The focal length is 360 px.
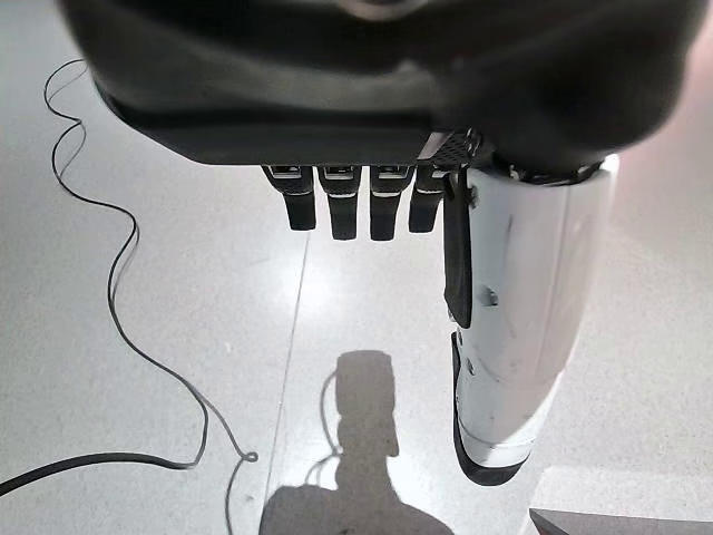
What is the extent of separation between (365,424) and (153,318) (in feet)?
1.193

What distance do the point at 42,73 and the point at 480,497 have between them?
129.0cm

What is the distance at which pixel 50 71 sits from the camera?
34.78 inches

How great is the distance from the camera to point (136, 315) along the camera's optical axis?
560 millimetres

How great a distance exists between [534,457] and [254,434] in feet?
1.211

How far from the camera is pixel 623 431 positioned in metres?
0.488

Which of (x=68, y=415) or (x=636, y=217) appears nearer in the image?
(x=68, y=415)

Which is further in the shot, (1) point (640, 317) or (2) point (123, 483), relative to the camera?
(1) point (640, 317)

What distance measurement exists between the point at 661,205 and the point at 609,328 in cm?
31.6

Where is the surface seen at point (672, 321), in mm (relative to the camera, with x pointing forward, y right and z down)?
(572, 489, 91)

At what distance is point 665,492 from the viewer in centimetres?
45.2

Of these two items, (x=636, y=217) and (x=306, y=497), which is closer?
(x=306, y=497)

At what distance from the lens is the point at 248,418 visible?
0.487m

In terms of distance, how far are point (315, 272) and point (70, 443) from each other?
39.6 centimetres

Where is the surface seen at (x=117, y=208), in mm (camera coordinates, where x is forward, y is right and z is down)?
(667, -463, -103)

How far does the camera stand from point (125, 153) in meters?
0.743

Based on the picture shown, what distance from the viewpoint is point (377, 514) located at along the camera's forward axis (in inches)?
17.12

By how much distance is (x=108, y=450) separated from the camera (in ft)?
1.515

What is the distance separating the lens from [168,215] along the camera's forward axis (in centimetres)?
66.4

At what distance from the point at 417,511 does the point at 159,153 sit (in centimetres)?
78.7

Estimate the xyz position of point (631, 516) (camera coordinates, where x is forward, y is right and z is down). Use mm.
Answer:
(438, 325, 310)
